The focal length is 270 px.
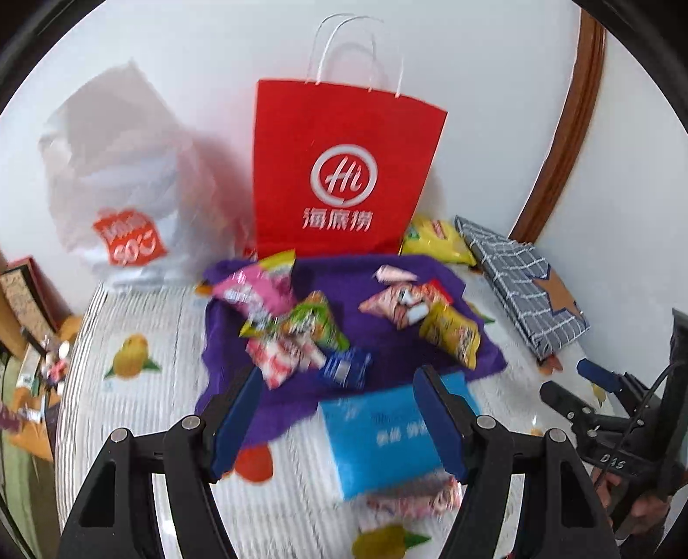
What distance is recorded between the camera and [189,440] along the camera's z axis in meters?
0.059

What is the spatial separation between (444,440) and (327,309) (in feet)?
0.735

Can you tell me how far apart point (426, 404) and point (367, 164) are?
0.293 meters

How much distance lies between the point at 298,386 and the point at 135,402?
0.636ft

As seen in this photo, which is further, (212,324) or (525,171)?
(525,171)

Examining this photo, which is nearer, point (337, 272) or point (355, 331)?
point (355, 331)

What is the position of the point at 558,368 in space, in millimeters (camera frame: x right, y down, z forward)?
(379, 147, 339)

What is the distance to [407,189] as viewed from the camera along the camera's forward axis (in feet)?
1.144

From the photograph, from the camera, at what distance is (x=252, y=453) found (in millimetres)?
205

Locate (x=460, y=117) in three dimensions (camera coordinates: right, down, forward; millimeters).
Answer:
(221, -311, 407)

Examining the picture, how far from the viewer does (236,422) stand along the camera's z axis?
0.078 m

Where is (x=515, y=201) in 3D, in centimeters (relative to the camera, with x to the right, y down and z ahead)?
(45.5, -21.5, 58.6)

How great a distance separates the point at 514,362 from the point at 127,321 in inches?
22.51

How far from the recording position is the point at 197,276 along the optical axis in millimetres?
333

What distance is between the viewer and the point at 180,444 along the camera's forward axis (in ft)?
0.185

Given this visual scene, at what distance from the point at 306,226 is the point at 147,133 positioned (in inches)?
9.45

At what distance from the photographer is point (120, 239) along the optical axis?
0.247 metres

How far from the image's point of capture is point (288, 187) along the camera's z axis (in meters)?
0.316

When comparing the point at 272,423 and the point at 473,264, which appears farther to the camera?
the point at 473,264

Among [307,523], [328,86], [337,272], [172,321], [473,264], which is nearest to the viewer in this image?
[307,523]

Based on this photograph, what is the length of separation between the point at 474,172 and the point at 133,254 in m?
0.631

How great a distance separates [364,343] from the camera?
0.324m

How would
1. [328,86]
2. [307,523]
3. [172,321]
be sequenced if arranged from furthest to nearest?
[172,321] → [328,86] → [307,523]
